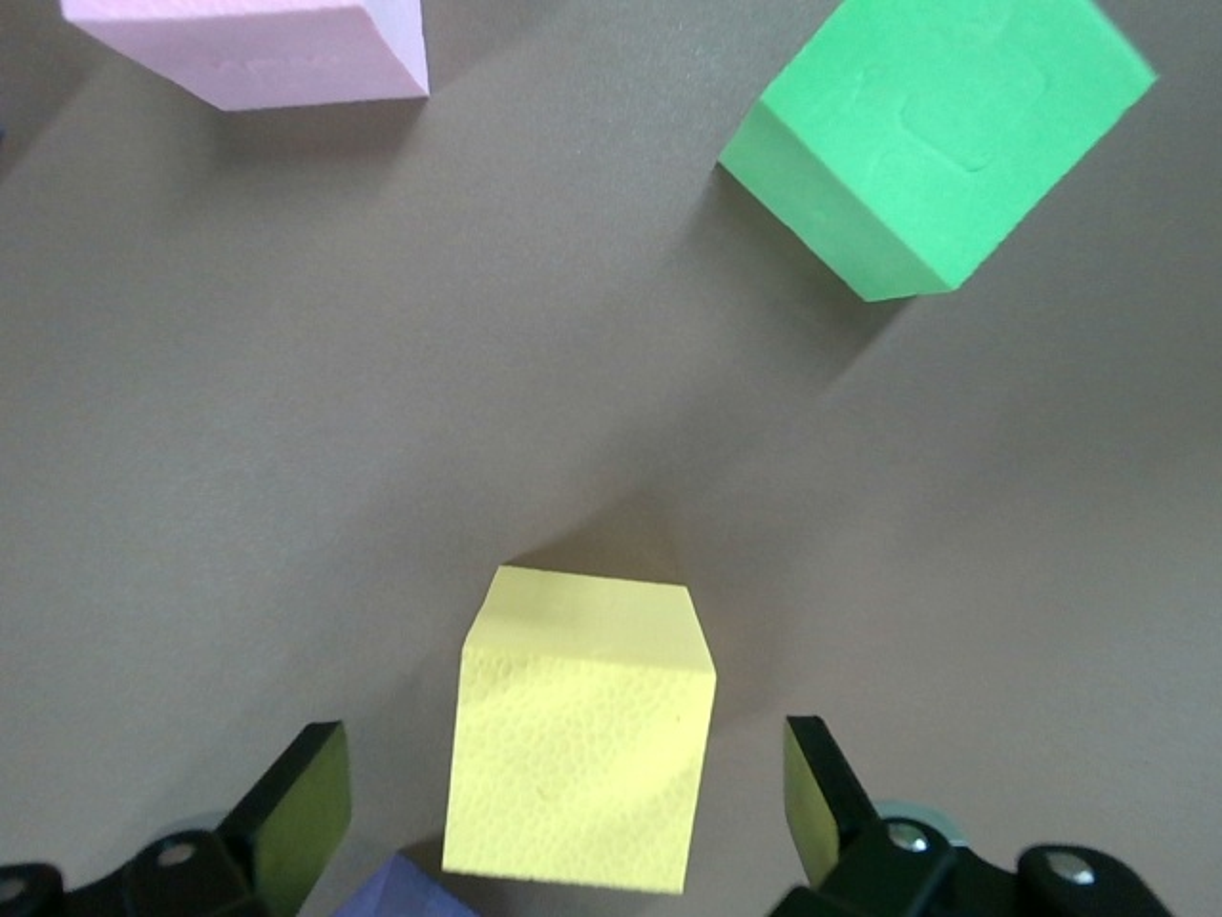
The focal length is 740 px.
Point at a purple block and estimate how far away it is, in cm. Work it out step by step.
Pixel: (239, 52)
Endpoints: (125, 55), (424, 55)
Size in pixels = 424 - 125 = 299 px
Physical size ≈ 6.9 cm
Depth = focal length × physical size / size in pixels = 740 × 6.9 / 299 = 17.1 cm
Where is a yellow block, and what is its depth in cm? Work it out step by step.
Pixel: (587, 679)
Endpoints: (457, 716), (706, 744)
Size in pixels = √((706 - 457)² + (744 - 716)²) = 251 px
Physical size ≈ 6.2 cm
Depth = focal length × physical size / size in pixels = 740 × 6.2 / 251 = 18.3 cm
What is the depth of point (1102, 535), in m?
0.234
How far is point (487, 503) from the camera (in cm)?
22.9
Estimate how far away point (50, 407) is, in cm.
22.1
